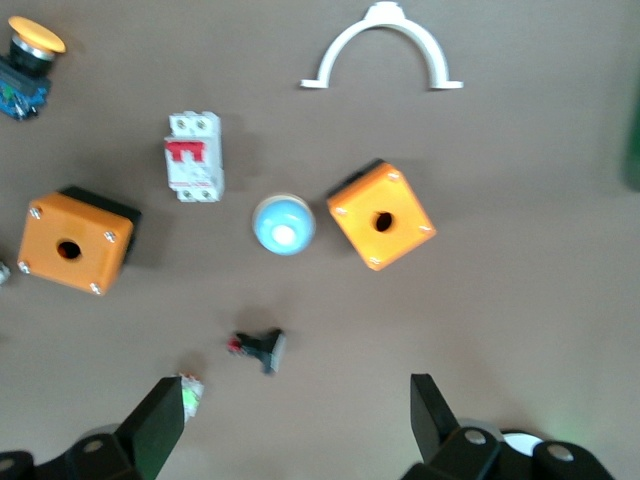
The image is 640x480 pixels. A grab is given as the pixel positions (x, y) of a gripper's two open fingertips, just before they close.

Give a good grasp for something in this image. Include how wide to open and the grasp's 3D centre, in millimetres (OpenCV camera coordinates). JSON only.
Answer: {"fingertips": [[165, 158], [227, 158]], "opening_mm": 57, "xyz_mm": [-117, -77, 359]}

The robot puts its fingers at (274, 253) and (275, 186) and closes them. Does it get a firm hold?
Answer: Yes

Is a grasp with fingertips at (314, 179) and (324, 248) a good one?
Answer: No

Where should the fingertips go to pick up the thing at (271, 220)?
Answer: [[283, 254], [285, 186]]

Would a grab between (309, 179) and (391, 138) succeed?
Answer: No

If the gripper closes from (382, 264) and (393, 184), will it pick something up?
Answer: No

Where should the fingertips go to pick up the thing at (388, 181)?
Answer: [[340, 236], [414, 188]]

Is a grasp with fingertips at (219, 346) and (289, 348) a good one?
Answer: Yes

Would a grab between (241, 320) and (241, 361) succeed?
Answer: Yes

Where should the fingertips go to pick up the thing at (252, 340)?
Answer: [[255, 331], [258, 364]]

